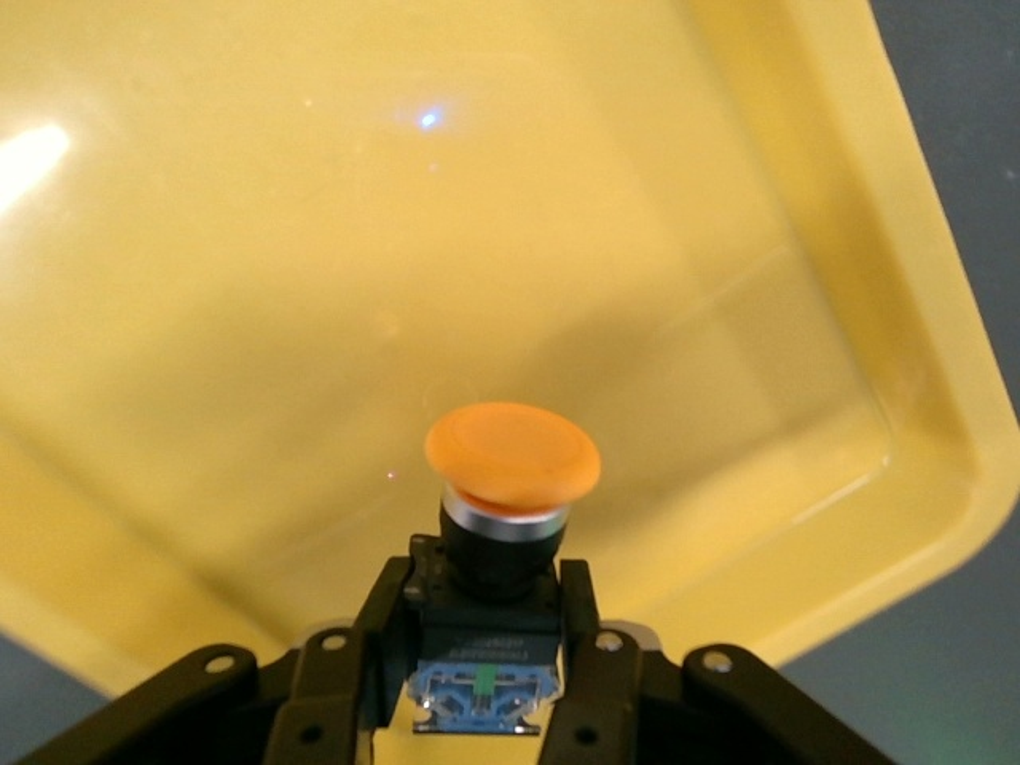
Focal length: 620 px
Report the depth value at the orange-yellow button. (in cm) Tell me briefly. The z-distance from the camera to the orange-yellow button is 12.7 centimeters.
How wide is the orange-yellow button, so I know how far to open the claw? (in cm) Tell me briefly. From the image, the width of the orange-yellow button is estimated at 3.6 centimeters.
